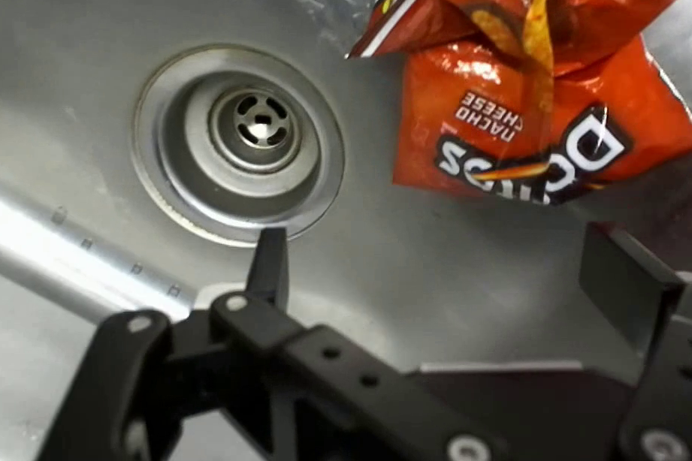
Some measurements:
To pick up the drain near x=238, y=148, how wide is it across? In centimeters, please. 11.5 cm
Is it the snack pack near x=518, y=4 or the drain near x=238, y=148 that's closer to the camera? That would be the snack pack.
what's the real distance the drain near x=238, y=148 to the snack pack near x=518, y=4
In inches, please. Estimated: 8.1 in.
